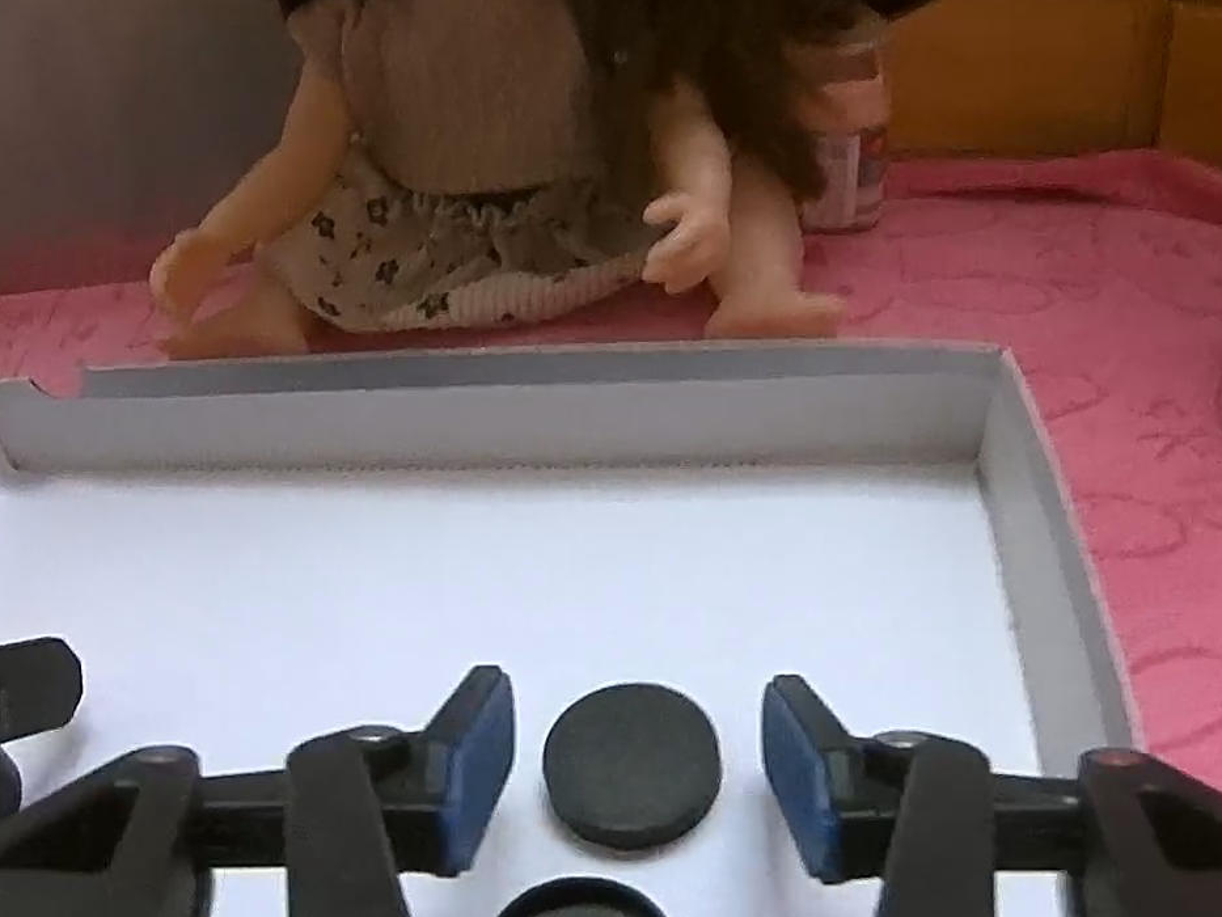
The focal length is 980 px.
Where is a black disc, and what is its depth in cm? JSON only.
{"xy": [631, 765], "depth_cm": 17.3}
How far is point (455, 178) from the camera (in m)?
0.297
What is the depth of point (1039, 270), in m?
0.302
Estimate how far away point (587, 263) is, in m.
0.292
